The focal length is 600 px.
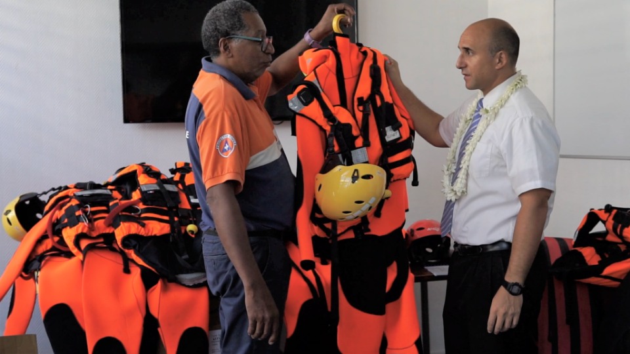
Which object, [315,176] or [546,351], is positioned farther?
[546,351]

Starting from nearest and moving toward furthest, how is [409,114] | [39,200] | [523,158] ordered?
[523,158], [409,114], [39,200]

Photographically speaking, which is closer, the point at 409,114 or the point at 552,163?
the point at 552,163

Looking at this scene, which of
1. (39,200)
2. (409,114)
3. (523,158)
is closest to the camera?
(523,158)

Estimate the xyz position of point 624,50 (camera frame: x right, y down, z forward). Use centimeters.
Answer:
(130, -53, 253)

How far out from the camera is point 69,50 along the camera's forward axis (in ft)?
9.41

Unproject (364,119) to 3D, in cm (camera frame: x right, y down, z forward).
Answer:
(16, -19, 198)

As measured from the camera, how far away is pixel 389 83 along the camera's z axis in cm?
210

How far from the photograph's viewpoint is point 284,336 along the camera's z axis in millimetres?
2000

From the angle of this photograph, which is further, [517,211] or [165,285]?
[165,285]

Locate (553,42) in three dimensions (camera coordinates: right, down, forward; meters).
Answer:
(1.17, -0.66, 2.96)

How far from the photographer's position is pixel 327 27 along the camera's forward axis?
2.08m

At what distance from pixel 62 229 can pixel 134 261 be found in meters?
0.32

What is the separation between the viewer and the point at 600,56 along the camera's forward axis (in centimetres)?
266

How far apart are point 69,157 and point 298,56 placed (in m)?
1.39

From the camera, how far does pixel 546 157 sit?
1688 millimetres

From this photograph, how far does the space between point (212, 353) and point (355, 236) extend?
2.62 feet

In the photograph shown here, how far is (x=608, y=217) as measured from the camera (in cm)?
229

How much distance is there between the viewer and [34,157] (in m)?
2.87

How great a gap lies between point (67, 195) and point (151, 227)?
0.43 m

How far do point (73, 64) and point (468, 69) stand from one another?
1.93 meters

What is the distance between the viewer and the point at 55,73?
2863 mm

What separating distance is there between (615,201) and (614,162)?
172mm
